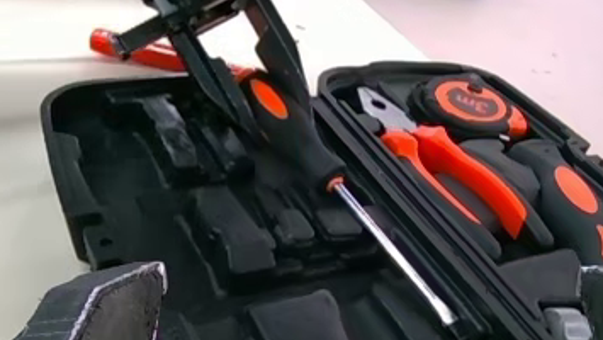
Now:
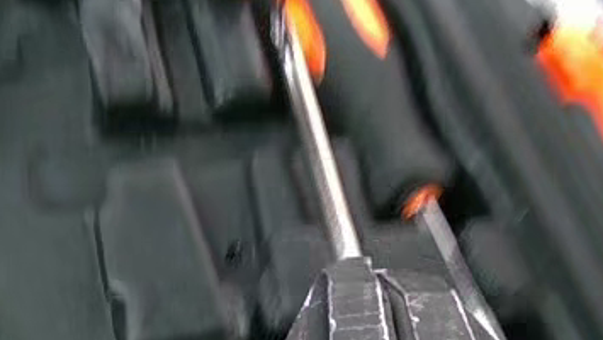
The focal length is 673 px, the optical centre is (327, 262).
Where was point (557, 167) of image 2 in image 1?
[394, 184]
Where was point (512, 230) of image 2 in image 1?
[382, 205]
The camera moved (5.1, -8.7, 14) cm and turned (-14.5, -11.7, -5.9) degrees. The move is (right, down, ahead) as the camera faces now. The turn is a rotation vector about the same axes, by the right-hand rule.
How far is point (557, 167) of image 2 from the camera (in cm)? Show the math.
In image 1: (394, 184)
Lens distortion: small
Corrected for the turn = (394, 184) rotated by (14.5, 11.7, 5.9) degrees = (566, 10)
Shift in y = 10 - 167 = -157 px
Pixels from centre = 10 - 262 = -252 px
Depth = (focal length · move down - pixels from centre · move ahead) / shift = (673 · (-8.7) - (-252) · 14) / (-157) = (-5855.1 - (-3528)) / (-157) = -2327.1 / (-157) = 14.8 cm
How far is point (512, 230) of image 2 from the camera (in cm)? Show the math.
In image 1: (382, 205)
Lens distortion: small
Corrected for the turn = (382, 205) rotated by (14.5, 11.7, 5.9) degrees = (548, 34)
Shift in y = 34 - 230 = -196 px
Pixels from centre = 34 - 262 = -228 px
Depth = (focal length · move down - pixels from centre · move ahead) / shift = (673 · (-8.7) - (-228) · 14) / (-196) = (-5855.1 - (-3192)) / (-196) = -2663.1 / (-196) = 13.6 cm
